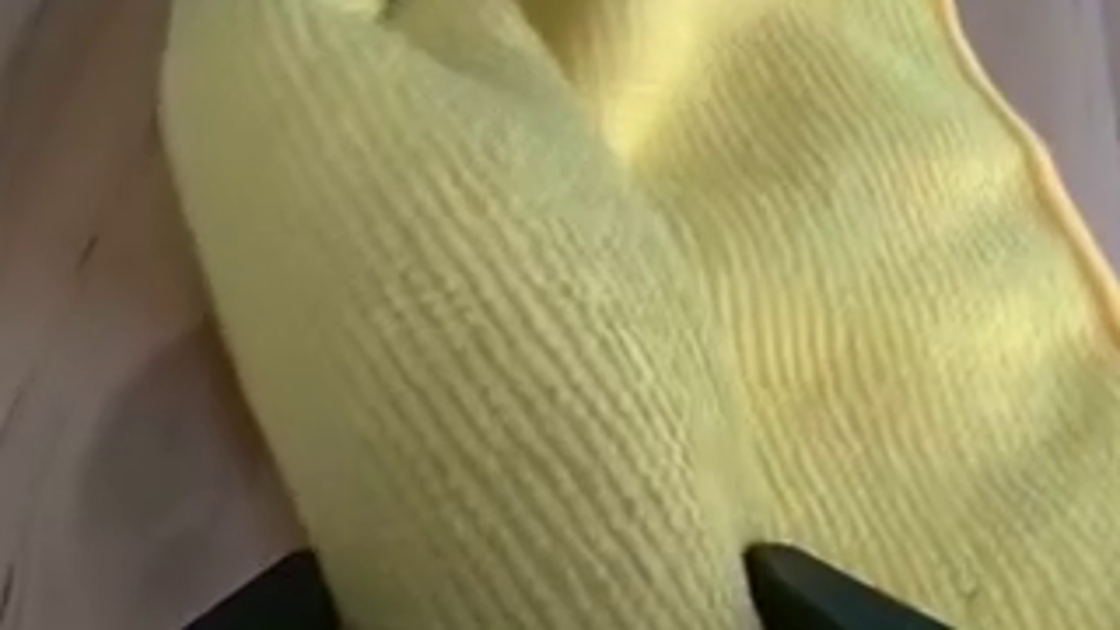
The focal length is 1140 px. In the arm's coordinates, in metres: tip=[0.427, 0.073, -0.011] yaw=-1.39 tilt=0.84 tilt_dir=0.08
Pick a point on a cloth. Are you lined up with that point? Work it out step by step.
Cloth: pixel (859, 376)
Spot straight below the gripper: (554, 596)
Error right in the image ≈ 0.034 m
Error up in the image ≈ 0.025 m
Image right, in the arm's axes = (cos(yaw), sin(yaw)) = (cos(-1.39), sin(-1.39)) = (0.180, -0.984)
Image up, in the arm's axes = (-sin(yaw), cos(yaw)) = (0.984, 0.180)
Move = error right · image right + error up · image up = 0.034 · (0.180, -0.984) + 0.025 · (0.984, 0.180) = (0.031, -0.029) m
New position = tip + move = (0.427, 0.073) + (0.031, -0.029) = (0.458, 0.044) m
Length of the move = √(0.031² + (-0.029)²) = 0.042 m
Lined up (within 0.02 m)? 0.042 ≥ 0.02, so no
